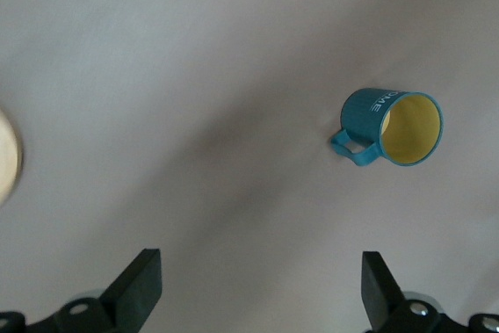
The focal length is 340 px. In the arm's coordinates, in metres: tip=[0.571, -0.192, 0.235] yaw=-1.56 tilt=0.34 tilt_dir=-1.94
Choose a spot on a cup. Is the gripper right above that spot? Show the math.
Cup: at (413, 120)
Spot straight below the gripper: (209, 141)
Offset right in the image ≈ 0.232 m
Offset up in the image ≈ 0.016 m
Image right, in the arm's axes = (cos(yaw), sin(yaw)) = (cos(-1.56), sin(-1.56)) = (0.011, -1.000)
Image up, in the arm's axes = (-sin(yaw), cos(yaw)) = (1.000, 0.011)
Move = offset right · image right + offset up · image up = 0.232 · (0.011, -1.000) + 0.016 · (1.000, 0.011) = (0.019, -0.232) m
Target = tip + move = (0.571, -0.192) + (0.019, -0.232) = (0.590, -0.424) m
Length of the move = √(0.019² + (-0.232)²) = 0.233 m
Lined up (within 0.02 m)? 0.233 ≥ 0.02, so no
